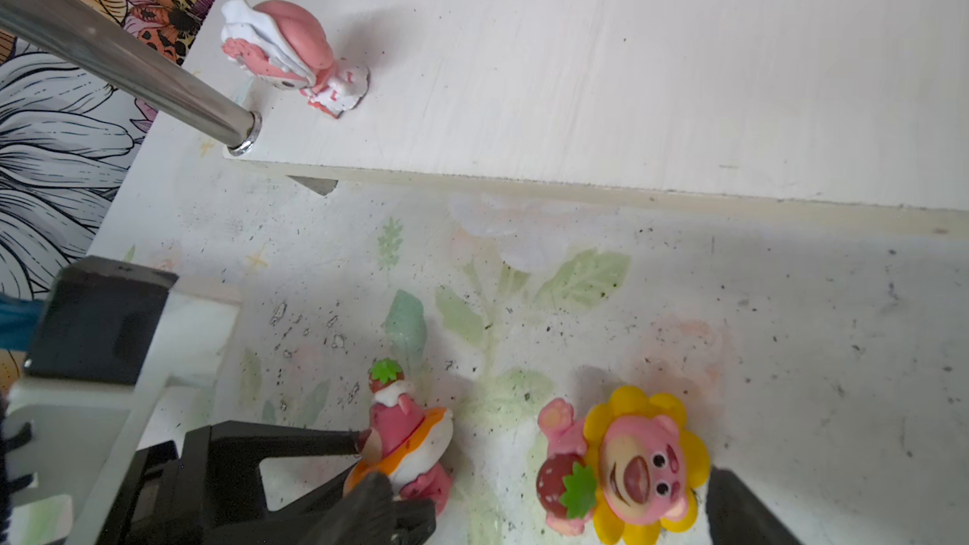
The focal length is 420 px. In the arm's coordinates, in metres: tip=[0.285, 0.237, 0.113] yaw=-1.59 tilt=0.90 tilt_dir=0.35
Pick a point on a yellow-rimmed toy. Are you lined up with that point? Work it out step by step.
Yellow-rimmed toy: at (640, 475)
Spot straight below the gripper: (623, 465)
Gap right in the picture ≈ 0.006 m
Gap up in the picture ≈ -0.003 m
Picture right, in the arm's axes = (cos(yaw), sin(yaw)) = (cos(-1.59), sin(-1.59)) = (-0.019, -1.000)
Picture up, in the arm's axes = (-sin(yaw), cos(yaw)) = (1.000, -0.019)
Move = gap right × picture right + gap up × picture up = 0.006 × (-0.019, -1.000) + (-0.003) × (1.000, -0.019) = (-0.003, -0.006) m
New position = tip + move = (0.285, 0.237) + (-0.003, -0.006) = (0.282, 0.231) m
Distance to move = √((-0.003)² + (-0.006)²) = 0.007 m
Lined up (within 0.02 m)? 0.007 < 0.02, so yes
